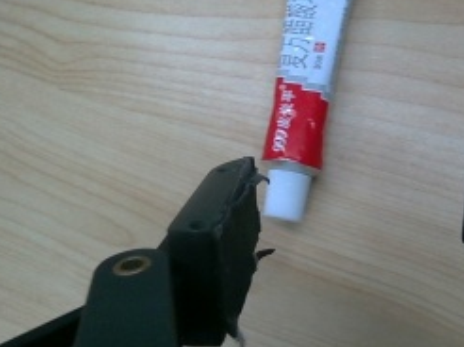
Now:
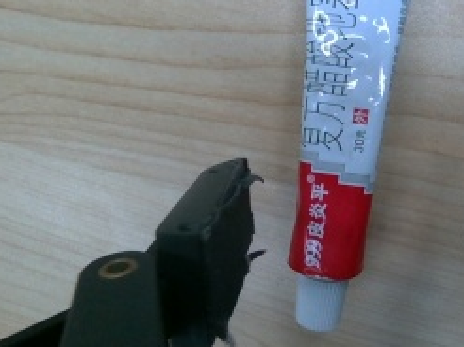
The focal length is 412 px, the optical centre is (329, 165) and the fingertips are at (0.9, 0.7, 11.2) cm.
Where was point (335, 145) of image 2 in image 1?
[301, 65]
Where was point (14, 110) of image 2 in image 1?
[79, 68]
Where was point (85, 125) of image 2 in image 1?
[129, 78]
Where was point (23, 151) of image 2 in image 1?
[77, 98]
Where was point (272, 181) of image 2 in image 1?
[257, 120]
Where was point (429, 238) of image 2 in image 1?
[379, 166]
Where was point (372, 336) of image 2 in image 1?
[335, 262]
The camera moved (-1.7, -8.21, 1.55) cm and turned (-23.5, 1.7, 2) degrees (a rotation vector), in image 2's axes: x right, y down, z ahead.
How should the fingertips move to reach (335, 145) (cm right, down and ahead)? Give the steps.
Match in image 1: (301, 65)
Lens distortion: small
With the camera's turn undone = (301, 65) rotated by (23.5, -1.7, -2) degrees = (273, -146)
Disparity in y = -146 - 145 = -291 px
Pixels from centre = -146 - 165 = -311 px
Depth = (focal length * move down - pixels from centre * move ahead) / disparity = (412 * (-8.21) - (-311) * 1.55) / (-291) = (-3382.52 - (-482.05)) / (-291) = -2900.47 / (-291) = 10.0 cm
Right of the camera = (x - centre x) * depth / focal length = (335 - 329) * 10.0 / 412 = 0.1 cm
Down from the camera = (y - centre y) * depth / focal length = (145 - 165) * 10.0 / 412 = -0.5 cm
From the fingertips = (right, down, depth) - fingertips = (0.1, -0.5, 10.0) - (0.9, 0.7, 11.2) = (-0.8, -1.2, -1.2) cm
Between the fingers? maybe
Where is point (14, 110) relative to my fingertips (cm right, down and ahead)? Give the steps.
Match in image 1: (79, 68)
Lens distortion: small
With the camera's turn undone = (79, 68) rotated by (23.5, -1.7, -2) degrees = (-1, -135)
Disparity in y = -135 - 110 = -245 px
Pixels from centre = -135 - 165 = -300 px
Depth = (focal length * move down - pixels from centre * move ahead) / disparity = (412 * (-8.21) - (-300) * 1.55) / (-245) = (-3382.52 - (-465)) / (-245) = -2917.52 / (-245) = 11.9 cm
Right of the camera = (x - centre x) * depth / focal length = (14 - 329) * 11.9 / 412 = -9.1 cm
Down from the camera = (y - centre y) * depth / focal length = (110 - 165) * 11.9 / 412 = -1.6 cm
From the fingertips = (right, down, depth) - fingertips = (-9.1, -1.6, 11.9) - (0.9, 0.7, 11.2) = (-10.0, -2.3, 0.7) cm
Between the fingers? no
